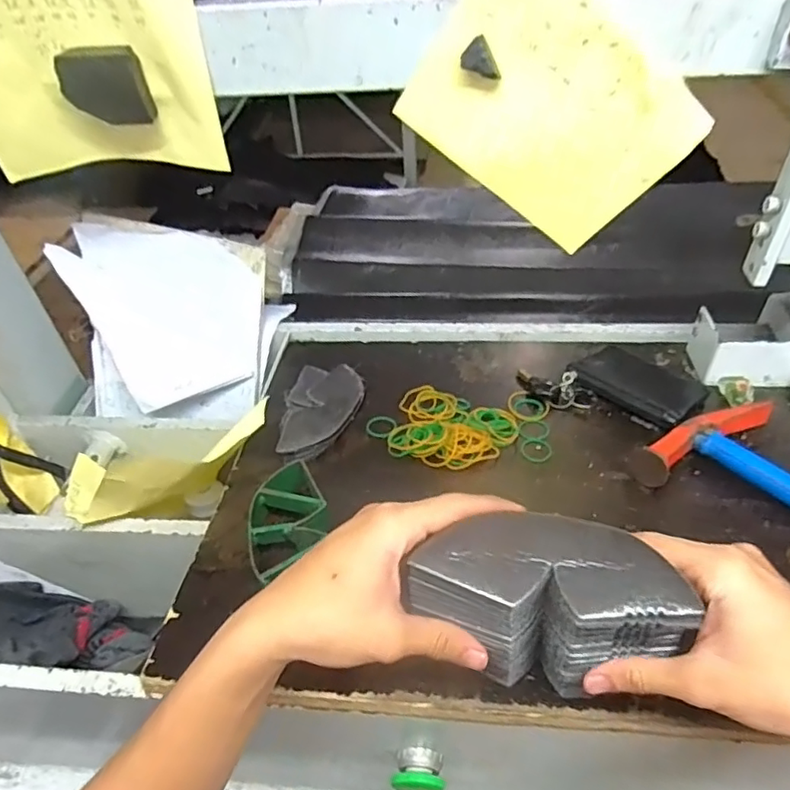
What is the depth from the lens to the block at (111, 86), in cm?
48.1
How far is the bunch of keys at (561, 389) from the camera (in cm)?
56.3
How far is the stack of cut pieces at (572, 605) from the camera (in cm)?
33.5
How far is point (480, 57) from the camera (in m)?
0.437
